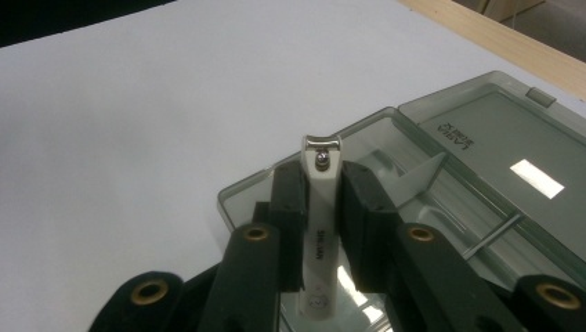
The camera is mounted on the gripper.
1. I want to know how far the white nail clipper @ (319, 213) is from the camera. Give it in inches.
3.2 in
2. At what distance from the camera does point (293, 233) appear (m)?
0.064 m
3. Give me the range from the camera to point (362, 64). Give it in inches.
11.8 in
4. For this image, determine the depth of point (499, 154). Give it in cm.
22.1 cm
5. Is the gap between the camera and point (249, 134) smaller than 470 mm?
yes
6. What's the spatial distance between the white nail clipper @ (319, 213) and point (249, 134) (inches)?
6.9 in
